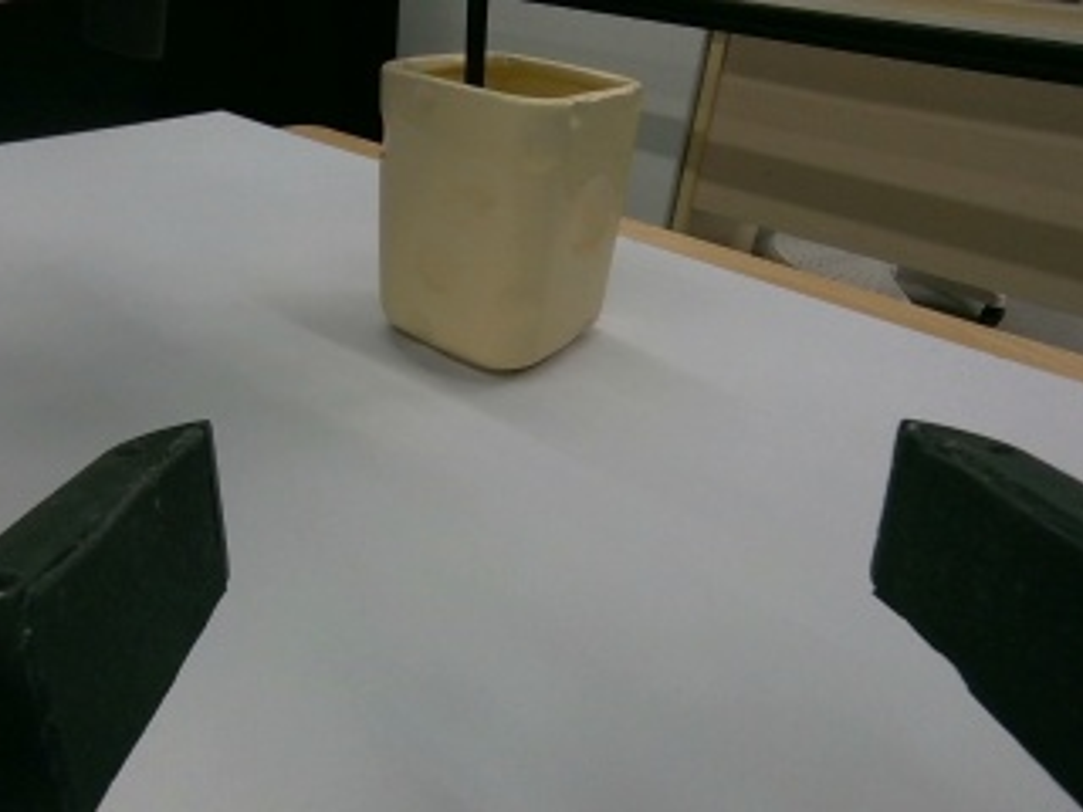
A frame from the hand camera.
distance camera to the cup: 25.9 centimetres.
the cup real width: 9.5 centimetres.
